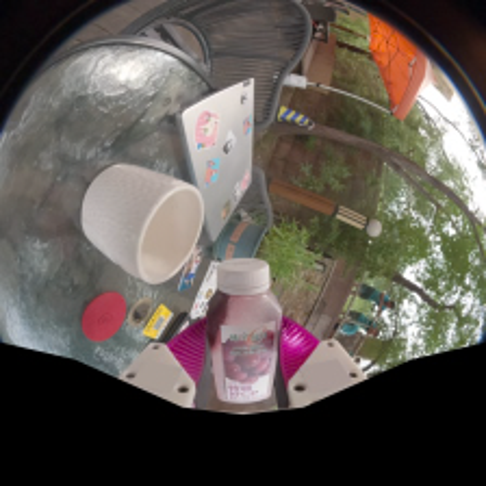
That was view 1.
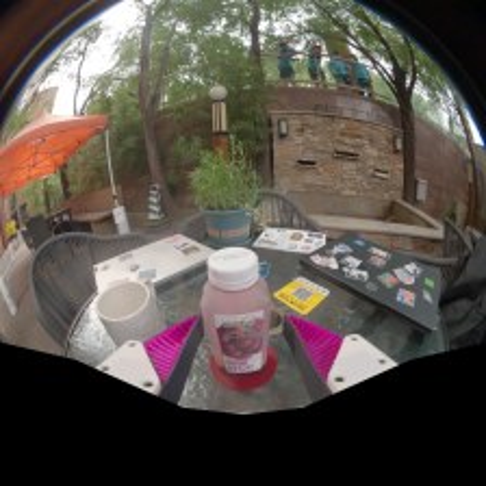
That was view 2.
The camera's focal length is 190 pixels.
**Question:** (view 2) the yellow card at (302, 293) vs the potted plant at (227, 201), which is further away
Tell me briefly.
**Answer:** Looks like the potted plant.

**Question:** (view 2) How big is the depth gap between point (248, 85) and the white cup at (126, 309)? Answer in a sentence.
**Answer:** It's 72.1 inches farther away.

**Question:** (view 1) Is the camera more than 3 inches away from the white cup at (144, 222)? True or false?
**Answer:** true

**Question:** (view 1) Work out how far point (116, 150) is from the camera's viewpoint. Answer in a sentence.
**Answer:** I'd estimate 5.7 inches.

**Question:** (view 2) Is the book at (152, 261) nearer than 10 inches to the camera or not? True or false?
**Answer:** false

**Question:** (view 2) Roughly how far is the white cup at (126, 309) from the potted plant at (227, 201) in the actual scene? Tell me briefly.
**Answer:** Close to 13.9 inches.

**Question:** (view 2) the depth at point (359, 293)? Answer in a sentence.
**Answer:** It's 11.6 inches away.

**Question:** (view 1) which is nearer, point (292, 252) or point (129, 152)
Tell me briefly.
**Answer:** Point (129, 152), I think.

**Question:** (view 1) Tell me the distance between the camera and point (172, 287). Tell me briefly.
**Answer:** Close to 14.9 inches.

